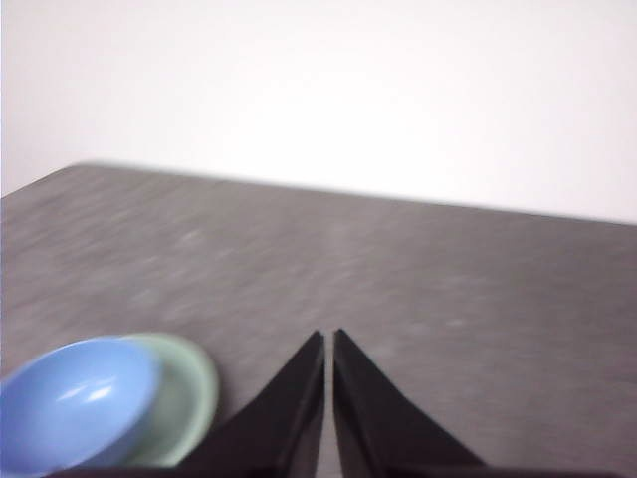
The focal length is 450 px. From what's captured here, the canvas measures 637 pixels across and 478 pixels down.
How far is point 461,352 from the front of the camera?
0.47 m

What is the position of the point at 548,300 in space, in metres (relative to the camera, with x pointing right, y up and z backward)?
(0.261, -0.074, -0.529)

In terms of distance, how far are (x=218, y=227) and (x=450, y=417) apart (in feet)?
1.50

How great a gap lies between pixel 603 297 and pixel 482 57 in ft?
1.14

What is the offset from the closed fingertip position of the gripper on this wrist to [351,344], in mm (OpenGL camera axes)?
(5, 3, 10)

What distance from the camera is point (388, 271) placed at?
0.59 m

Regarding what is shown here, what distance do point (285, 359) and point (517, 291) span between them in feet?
0.95

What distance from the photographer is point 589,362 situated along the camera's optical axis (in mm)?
446

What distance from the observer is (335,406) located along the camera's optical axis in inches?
4.45

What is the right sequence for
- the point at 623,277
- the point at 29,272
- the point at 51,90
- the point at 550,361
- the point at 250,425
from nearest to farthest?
the point at 250,425 → the point at 550,361 → the point at 623,277 → the point at 29,272 → the point at 51,90

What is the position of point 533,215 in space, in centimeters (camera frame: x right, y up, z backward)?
(31.9, 3.4, -69.4)

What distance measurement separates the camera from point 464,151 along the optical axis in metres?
0.69

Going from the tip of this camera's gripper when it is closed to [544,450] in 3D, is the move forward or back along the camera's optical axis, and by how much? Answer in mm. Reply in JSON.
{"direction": "forward", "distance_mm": 247}

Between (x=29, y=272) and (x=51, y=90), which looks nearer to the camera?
(x=29, y=272)

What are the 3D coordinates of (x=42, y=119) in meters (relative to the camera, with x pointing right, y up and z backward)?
(-0.607, 0.252, -0.963)

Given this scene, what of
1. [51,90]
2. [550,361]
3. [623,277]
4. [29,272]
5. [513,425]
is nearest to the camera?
[513,425]

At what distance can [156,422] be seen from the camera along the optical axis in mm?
414

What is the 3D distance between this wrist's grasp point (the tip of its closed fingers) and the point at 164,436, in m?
0.34

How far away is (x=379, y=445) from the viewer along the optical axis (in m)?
0.07

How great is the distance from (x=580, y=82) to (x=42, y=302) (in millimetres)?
751

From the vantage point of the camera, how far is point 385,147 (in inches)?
28.63

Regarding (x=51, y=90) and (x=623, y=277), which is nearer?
(x=623, y=277)

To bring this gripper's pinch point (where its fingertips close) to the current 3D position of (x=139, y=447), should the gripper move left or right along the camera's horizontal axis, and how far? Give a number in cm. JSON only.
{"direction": "left", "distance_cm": 16.3}

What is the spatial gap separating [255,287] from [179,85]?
17.25 inches

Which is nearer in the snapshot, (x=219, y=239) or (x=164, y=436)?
(x=164, y=436)

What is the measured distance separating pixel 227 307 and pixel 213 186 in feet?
1.18

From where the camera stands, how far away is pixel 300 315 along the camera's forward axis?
20.84 inches
